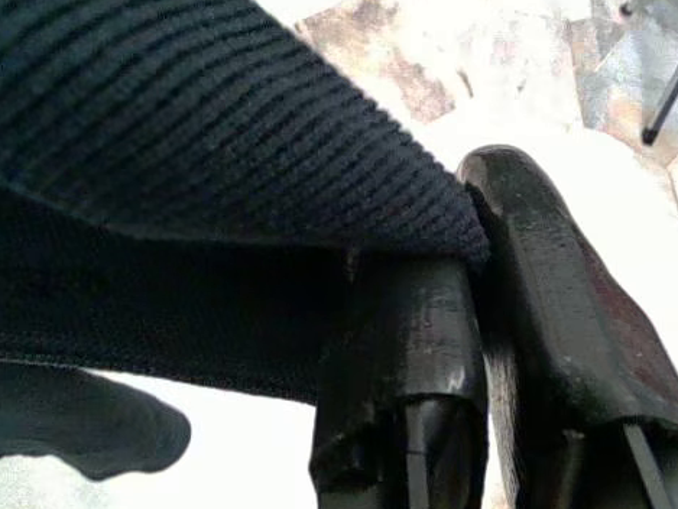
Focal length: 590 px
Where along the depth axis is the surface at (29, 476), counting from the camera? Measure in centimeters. 64.2 cm
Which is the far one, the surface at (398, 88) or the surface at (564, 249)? the surface at (398, 88)
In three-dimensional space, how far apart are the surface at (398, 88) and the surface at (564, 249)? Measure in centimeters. 99.4 cm
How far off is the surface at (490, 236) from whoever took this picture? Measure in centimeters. 6.8 cm
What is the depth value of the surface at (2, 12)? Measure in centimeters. 5.9 cm
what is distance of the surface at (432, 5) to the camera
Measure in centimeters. 113.8 cm
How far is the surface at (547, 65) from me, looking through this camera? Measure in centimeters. 113.1 cm
